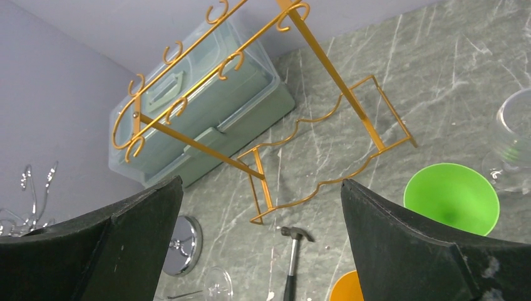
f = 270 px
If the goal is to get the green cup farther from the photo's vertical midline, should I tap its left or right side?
Left.
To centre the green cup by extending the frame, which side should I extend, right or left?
Right.
